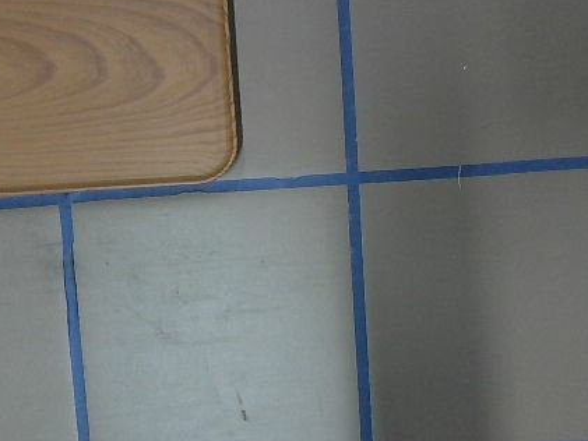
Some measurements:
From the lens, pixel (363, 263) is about fifty-four centimetres away.
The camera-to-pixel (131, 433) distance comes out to fifty-five centimetres.
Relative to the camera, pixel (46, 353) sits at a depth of fifty-five centimetres.
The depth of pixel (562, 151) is fifty-three centimetres.
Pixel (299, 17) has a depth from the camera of fifty-three centimetres.
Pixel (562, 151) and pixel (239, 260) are twenty-eight centimetres apart.
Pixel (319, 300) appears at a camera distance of fifty-four centimetres.
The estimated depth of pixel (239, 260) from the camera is fifty-four centimetres.
